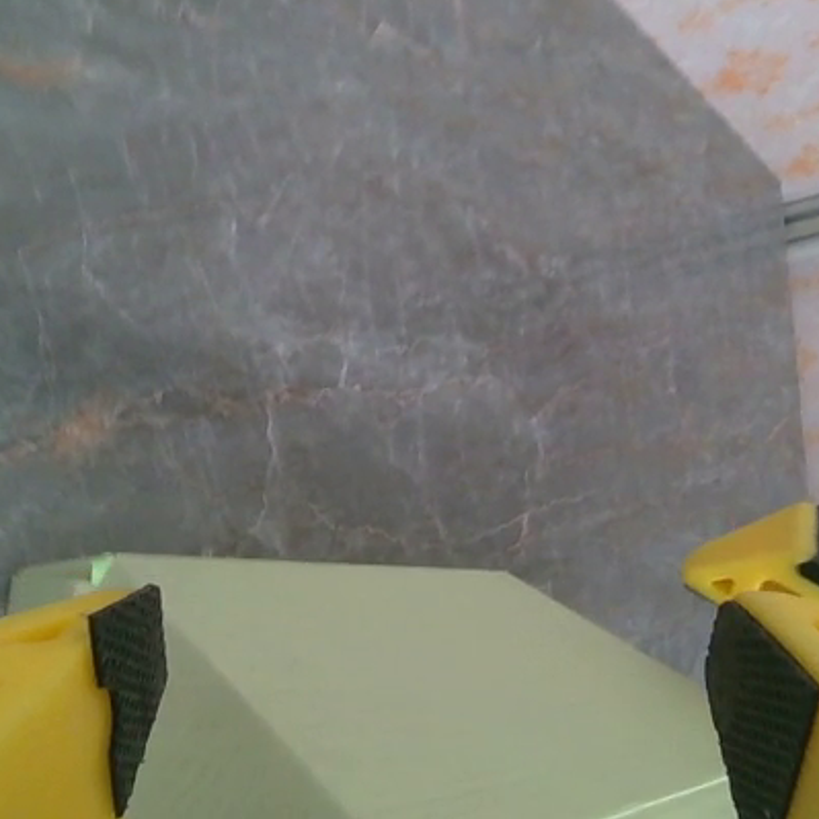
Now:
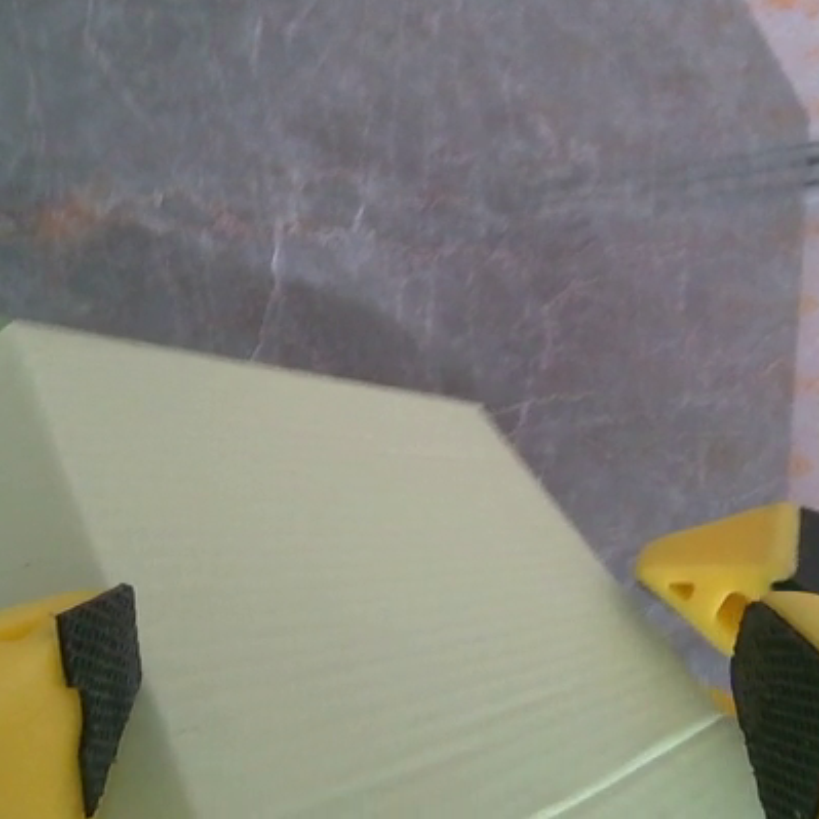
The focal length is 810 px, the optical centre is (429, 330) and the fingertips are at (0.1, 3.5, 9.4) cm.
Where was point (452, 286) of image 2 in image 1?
[440, 419]
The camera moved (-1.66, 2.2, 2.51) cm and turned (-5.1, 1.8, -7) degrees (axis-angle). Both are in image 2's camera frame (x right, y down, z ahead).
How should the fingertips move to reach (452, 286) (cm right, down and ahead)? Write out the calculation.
Same point in image 1: (440, 419)
Lens distortion: small
Corrected for the turn = (440, 419) rotated by (5.1, -1.8, 7) degrees = (408, 346)
Disparity in y = 346 - 286 = 60 px
Pixels from centre = 346 - 330 = 16 px
Depth = (focal length * move down - pixels from centre * move ahead) / disparity = (810 * 2.2 - 16 * 2.51) / 60 = (1782 - 40.16) / 60 = 1741.84 / 60 = 29.0 cm
Right of the camera = (x - centre x) * depth / focal length = (452 - 429) * 29.0 / 810 = 0.8 cm
Down from the camera = (y - centre y) * depth / focal length = (286 - 330) * 29.0 / 810 = -1.6 cm
Offset = (right, down, depth) - fingertips = (0.8, -1.6, 29.0) - (0.1, 3.5, 9.4) = (0.7, -5.1, 19.6) cm
Would the fingertips close on that exact spot? no
